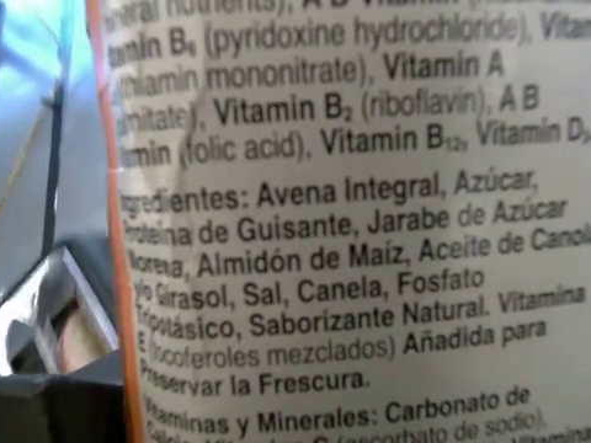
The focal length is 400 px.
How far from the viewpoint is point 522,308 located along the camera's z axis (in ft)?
0.17

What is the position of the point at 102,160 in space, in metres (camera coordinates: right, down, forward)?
(-0.921, -0.291, 1.926)

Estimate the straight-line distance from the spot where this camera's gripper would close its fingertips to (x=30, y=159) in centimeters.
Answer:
251.7

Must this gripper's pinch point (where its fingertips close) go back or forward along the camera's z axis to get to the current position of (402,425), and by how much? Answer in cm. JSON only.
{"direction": "back", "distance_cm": 5.7}

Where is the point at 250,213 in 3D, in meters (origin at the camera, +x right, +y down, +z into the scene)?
(-0.005, -0.001, 0.048)

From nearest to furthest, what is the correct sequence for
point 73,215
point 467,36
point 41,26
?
1. point 467,36
2. point 73,215
3. point 41,26

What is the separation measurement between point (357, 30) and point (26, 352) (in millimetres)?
352

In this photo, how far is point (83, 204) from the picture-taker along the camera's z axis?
1.89 meters

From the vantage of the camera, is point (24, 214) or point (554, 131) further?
point (24, 214)

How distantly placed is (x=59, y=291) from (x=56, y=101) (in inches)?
91.90

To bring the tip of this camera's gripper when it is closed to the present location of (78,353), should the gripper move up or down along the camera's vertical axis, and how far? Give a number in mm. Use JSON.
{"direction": "down", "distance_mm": 72}

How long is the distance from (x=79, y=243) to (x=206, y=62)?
1.060 ft

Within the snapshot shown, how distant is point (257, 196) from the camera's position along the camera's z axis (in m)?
0.05

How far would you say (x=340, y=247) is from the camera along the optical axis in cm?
4.9

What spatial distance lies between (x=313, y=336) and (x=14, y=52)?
3.24 m

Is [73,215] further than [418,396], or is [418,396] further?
[73,215]

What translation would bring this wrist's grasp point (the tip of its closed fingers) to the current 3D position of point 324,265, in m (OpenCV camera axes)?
(-0.010, -0.015, -0.060)

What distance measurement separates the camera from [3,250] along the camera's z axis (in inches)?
79.16

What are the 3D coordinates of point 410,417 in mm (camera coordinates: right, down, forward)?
(15, 26, 52)

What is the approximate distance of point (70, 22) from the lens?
2.41 metres

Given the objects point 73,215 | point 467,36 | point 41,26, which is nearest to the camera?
point 467,36

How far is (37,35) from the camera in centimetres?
250.6

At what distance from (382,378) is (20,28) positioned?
336.3 centimetres

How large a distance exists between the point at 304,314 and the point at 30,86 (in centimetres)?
290.1

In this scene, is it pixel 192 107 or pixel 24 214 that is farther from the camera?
pixel 24 214

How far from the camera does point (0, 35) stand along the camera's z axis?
267.1 centimetres

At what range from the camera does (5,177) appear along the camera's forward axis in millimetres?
2182
